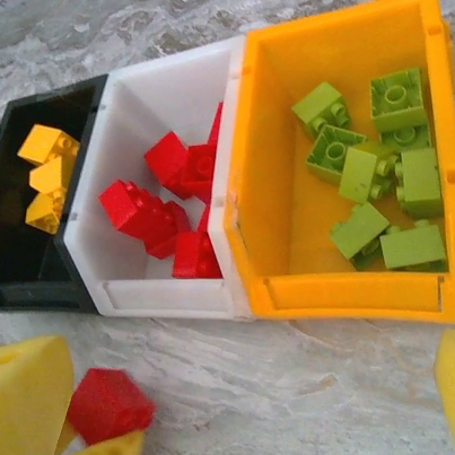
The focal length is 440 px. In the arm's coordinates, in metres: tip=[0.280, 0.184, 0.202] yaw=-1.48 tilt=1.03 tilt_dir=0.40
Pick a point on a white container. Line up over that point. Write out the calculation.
White container: at (152, 97)
Where the gripper would land: (407, 400)
Offset right in the image: about -0.144 m
Offset up in the image: about 0.220 m
Image right, in the arm's axes = (cos(yaw), sin(yaw)) = (cos(-1.48), sin(-1.48)) = (0.091, -0.996)
Image up, in the arm's axes = (-sin(yaw), cos(yaw)) = (0.996, 0.091)
Move = offset right * image right + offset up * image up = -0.144 * (0.091, -0.996) + 0.220 * (0.996, 0.091) = (0.206, 0.163) m
Goal = tip + move = (0.280, 0.184) + (0.206, 0.163) = (0.486, 0.347) m
Length of the move = sqrt(0.206^2 + 0.163^2) = 0.263 m
Already lined up (within 0.02 m)? 0.263 >= 0.02, so no
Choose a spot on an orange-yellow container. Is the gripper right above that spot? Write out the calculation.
Orange-yellow container: at (281, 212)
Where the gripper would land: (407, 400)
Offset right in the image: about -0.056 m
Offset up in the image: about 0.115 m
Image right, in the arm's axes = (cos(yaw), sin(yaw)) = (cos(-1.48), sin(-1.48)) = (0.091, -0.996)
Image up, in the arm's axes = (-sin(yaw), cos(yaw)) = (0.996, 0.091)
Move = offset right * image right + offset up * image up = -0.056 * (0.091, -0.996) + 0.115 * (0.996, 0.091) = (0.109, 0.066) m
Goal = tip + move = (0.280, 0.184) + (0.109, 0.066) = (0.389, 0.250) m
Length of the move = sqrt(0.109^2 + 0.066^2) = 0.127 m
Lined up (within 0.02 m)? 0.127 >= 0.02, so no
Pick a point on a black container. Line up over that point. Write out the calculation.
Black container: at (19, 265)
Where the gripper would land: (407, 400)
Offset right in the image: about -0.296 m
Offset up in the image: about 0.115 m
Image right, in the arm's axes = (cos(yaw), sin(yaw)) = (cos(-1.48), sin(-1.48)) = (0.091, -0.996)
Image up, in the arm's axes = (-sin(yaw), cos(yaw)) = (0.996, 0.091)
Move = offset right * image right + offset up * image up = -0.296 * (0.091, -0.996) + 0.115 * (0.996, 0.091) = (0.088, 0.305) m
Goal = tip + move = (0.280, 0.184) + (0.088, 0.305) = (0.368, 0.489) m
Length of the move = sqrt(0.088^2 + 0.305^2) = 0.317 m
Already lined up (within 0.02 m)? 0.317 >= 0.02, so no
